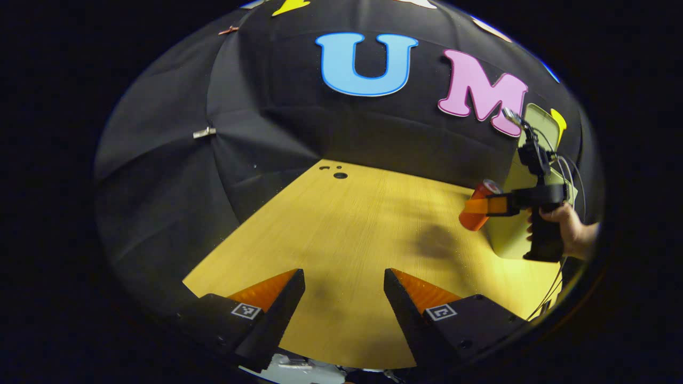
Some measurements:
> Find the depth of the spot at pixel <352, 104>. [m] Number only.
0.506
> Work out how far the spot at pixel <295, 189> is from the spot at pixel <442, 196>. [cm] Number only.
54.2
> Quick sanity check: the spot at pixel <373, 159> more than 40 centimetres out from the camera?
yes
